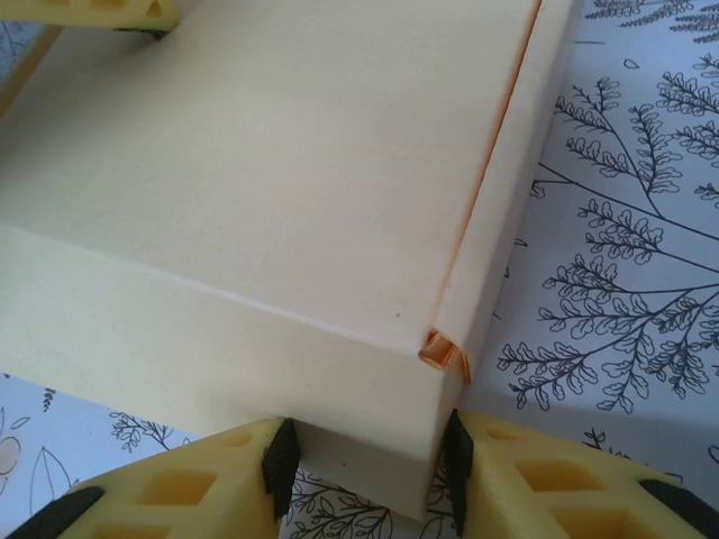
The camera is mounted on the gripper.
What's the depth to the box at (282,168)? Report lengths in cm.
I'd say 9.4 cm.
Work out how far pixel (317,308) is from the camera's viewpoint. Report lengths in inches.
Maybe 3.2 in.
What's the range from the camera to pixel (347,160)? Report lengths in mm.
Estimated at 92 mm.
